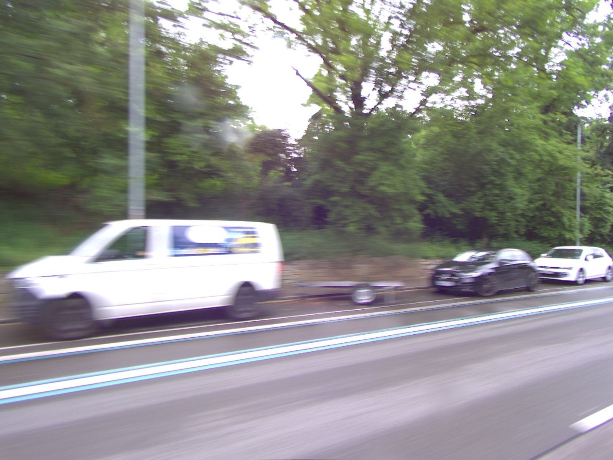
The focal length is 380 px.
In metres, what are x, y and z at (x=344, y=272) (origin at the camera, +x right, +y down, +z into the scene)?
(0.99, 1.06, 9.84)

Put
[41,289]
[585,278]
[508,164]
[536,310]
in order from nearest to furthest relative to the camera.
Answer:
[41,289] → [536,310] → [585,278] → [508,164]

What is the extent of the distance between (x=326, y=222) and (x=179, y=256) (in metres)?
8.54

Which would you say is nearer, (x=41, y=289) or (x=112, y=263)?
(x=41, y=289)

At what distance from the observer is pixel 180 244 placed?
7.04 m

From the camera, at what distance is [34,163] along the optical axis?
37.7 ft

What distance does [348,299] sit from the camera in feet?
32.5

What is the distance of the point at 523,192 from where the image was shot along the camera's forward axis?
19232 mm

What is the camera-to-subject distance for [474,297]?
10.2 metres

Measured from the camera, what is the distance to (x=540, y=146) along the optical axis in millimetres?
19595

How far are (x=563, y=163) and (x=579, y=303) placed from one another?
45.2ft

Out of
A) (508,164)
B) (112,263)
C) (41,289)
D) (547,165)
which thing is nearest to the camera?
(41,289)

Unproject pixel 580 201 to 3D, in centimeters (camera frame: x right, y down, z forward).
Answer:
(1661, -165, 2304)

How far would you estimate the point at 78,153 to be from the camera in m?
11.7

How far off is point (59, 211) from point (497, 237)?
2101 cm

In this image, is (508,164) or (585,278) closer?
(585,278)

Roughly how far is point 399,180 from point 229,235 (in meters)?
9.28

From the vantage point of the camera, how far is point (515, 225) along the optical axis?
2153 centimetres

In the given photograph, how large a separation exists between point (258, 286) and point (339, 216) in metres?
7.68

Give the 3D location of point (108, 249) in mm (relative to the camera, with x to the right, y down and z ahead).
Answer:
(-3263, 308, 6197)

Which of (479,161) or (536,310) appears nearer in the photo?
(536,310)

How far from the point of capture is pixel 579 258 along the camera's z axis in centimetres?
1529

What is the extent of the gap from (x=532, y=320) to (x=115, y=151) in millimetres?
11936
